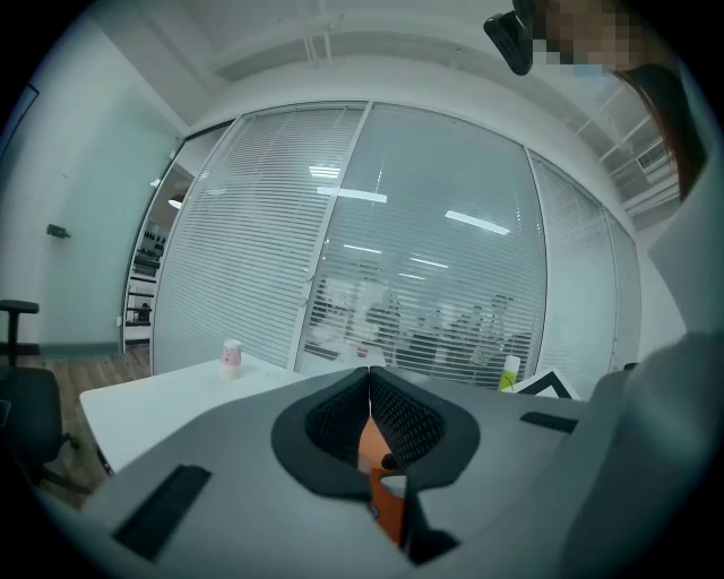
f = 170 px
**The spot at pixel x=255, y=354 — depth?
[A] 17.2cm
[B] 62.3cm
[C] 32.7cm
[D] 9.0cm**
[B]

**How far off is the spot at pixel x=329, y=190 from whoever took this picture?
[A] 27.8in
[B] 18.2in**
[A]

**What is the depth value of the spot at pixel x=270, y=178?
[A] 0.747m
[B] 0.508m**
[A]

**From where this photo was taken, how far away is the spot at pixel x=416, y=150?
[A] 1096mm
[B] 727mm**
[B]

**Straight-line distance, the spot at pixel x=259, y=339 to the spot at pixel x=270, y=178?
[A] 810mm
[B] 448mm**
[A]

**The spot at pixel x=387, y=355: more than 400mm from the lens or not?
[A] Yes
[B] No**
[A]

